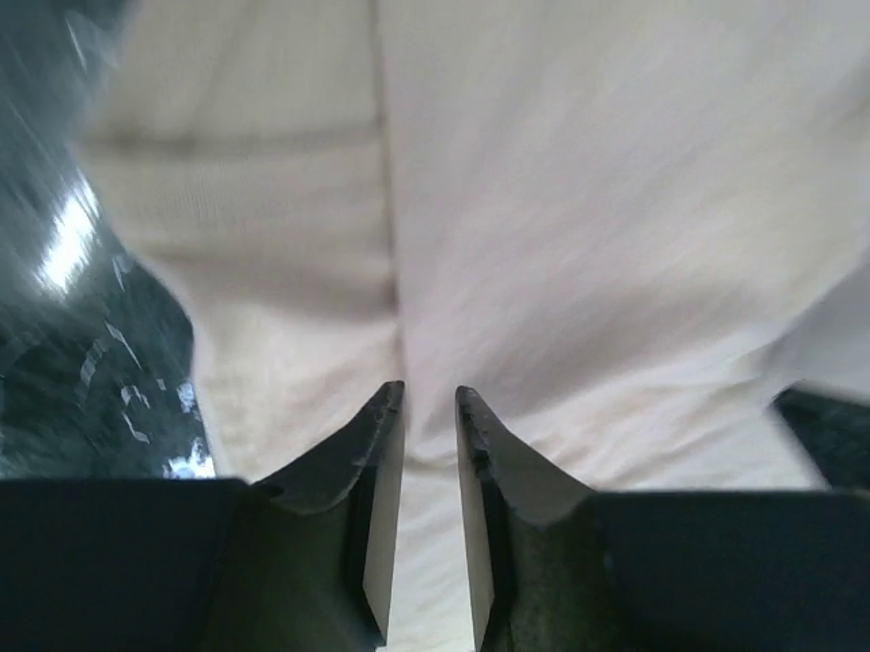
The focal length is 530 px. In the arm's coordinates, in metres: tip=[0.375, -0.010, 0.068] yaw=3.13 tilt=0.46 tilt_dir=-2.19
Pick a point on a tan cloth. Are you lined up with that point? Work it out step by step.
Tan cloth: pixel (602, 197)
Going straight down, the gripper lands at: (392, 318)
Gap right in the picture: about 0.079 m
Gap up in the picture: about 0.041 m
Picture right, in the arm's axes = (cos(yaw), sin(yaw)) = (cos(3.13), sin(3.13)) = (-1.000, 0.012)
Picture up, in the arm's axes = (-sin(yaw), cos(yaw)) = (-0.012, -1.000)
Move = gap right * picture right + gap up * picture up = 0.079 * (-1.000, 0.012) + 0.041 * (-0.012, -1.000) = (-0.079, -0.040) m
New position = tip + move = (0.375, -0.010) + (-0.079, -0.040) = (0.296, -0.050) m
Length of the move = sqrt((-0.079)^2 + (-0.040)^2) = 0.089 m
Lined up (within 0.02 m)? 0.089 >= 0.02, so no
